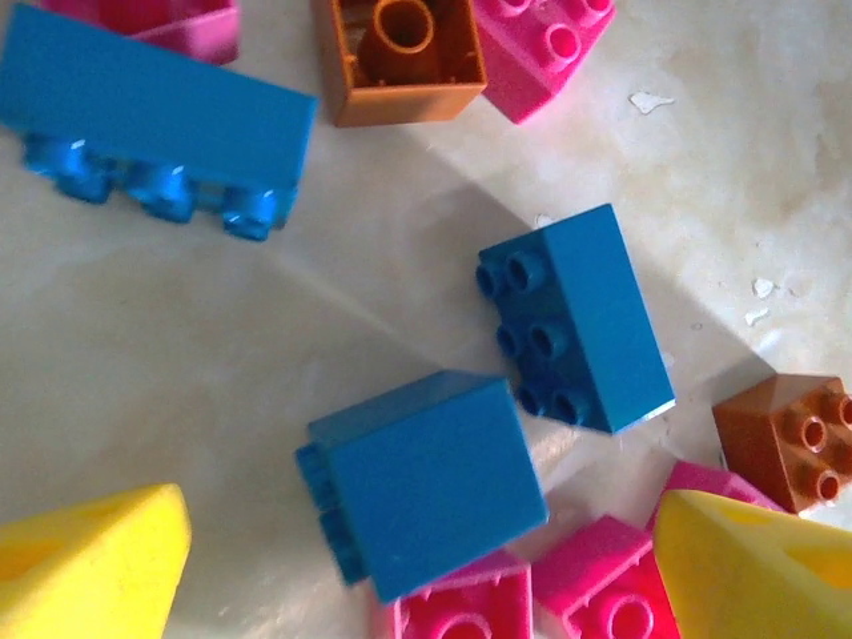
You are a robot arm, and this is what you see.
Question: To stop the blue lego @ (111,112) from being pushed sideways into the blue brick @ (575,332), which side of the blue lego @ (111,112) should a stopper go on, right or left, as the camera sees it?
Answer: Right.

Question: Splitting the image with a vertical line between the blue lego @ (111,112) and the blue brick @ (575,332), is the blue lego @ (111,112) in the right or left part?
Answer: Left.

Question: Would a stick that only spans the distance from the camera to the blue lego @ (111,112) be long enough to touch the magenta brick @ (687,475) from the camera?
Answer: No.

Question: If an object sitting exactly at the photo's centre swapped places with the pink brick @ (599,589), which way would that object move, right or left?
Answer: Right.

